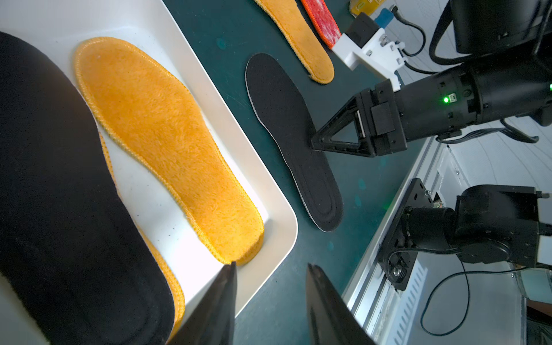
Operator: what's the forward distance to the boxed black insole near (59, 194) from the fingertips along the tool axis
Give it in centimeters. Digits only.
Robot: 4.5
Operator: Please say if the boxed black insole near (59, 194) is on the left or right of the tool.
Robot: left
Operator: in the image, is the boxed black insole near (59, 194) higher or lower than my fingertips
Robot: higher
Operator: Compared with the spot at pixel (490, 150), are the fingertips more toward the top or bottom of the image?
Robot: bottom
